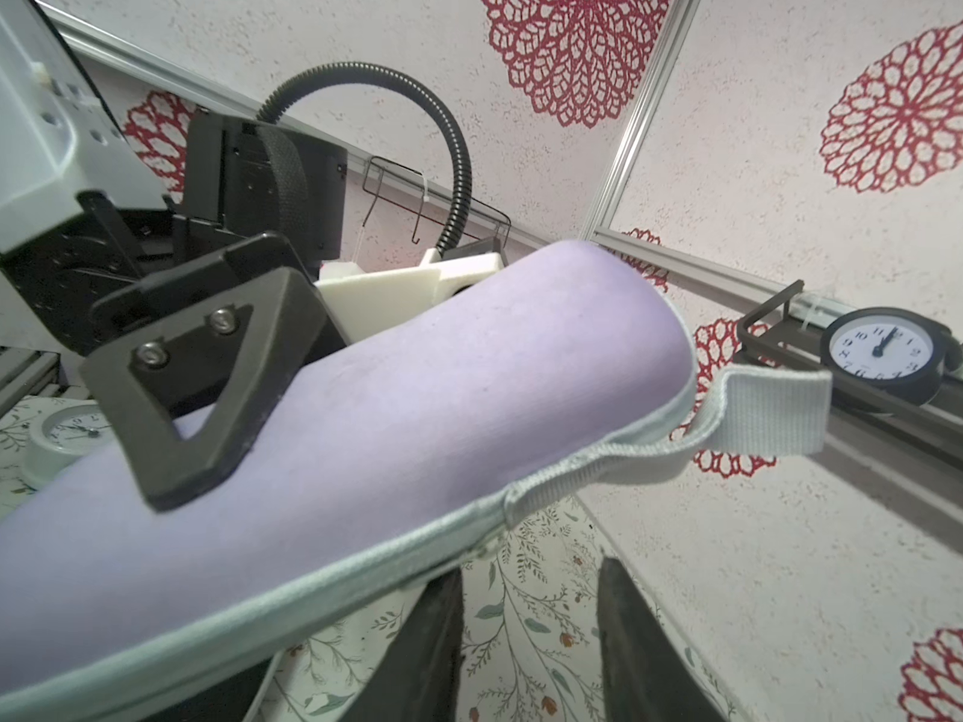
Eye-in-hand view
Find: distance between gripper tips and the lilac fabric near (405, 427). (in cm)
4.6 cm
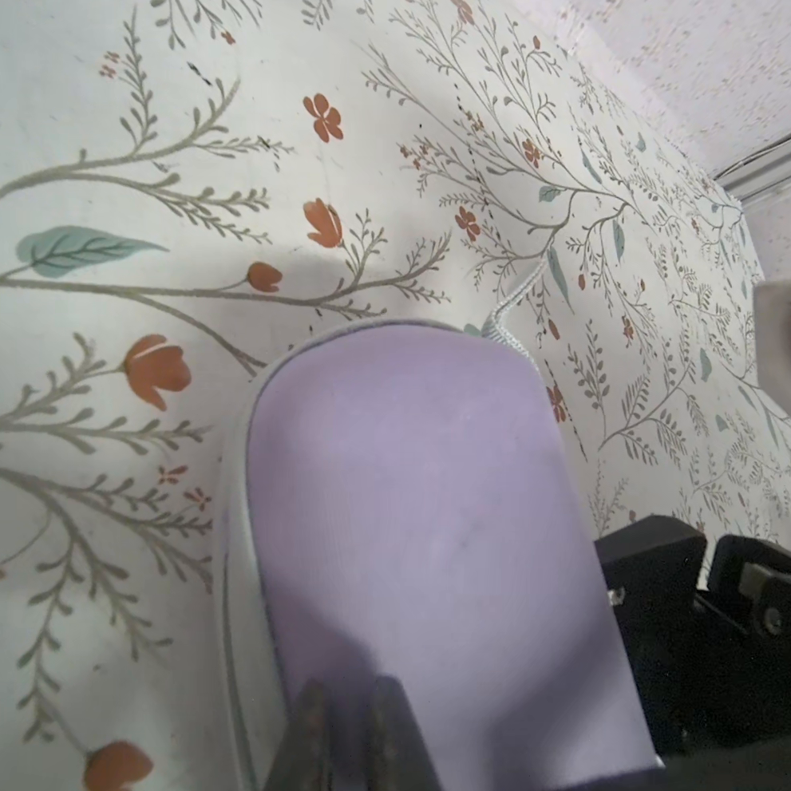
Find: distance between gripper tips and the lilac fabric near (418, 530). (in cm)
3.1 cm
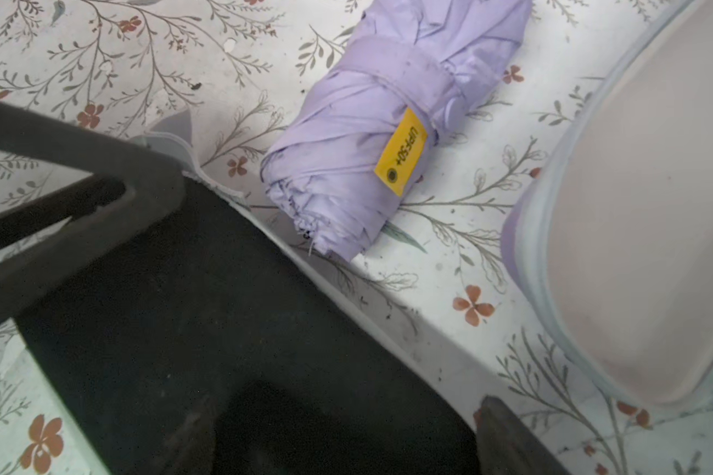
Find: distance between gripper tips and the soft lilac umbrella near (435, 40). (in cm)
13.2 cm
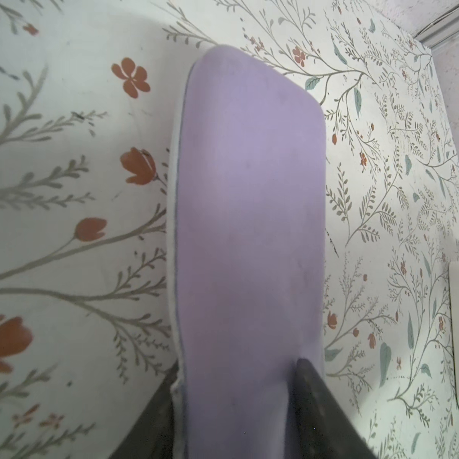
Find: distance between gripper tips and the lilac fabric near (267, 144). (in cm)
9.1 cm
